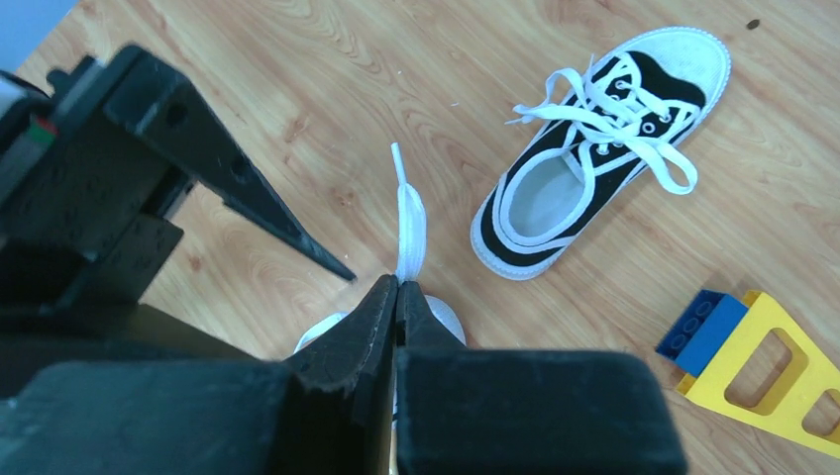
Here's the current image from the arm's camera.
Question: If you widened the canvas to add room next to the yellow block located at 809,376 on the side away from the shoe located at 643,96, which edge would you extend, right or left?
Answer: Right.

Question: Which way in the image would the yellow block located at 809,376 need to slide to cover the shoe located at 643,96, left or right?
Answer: Left.

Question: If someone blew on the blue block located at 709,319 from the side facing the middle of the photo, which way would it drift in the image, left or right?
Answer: Right.

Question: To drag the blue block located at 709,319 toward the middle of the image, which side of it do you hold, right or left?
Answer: Left.

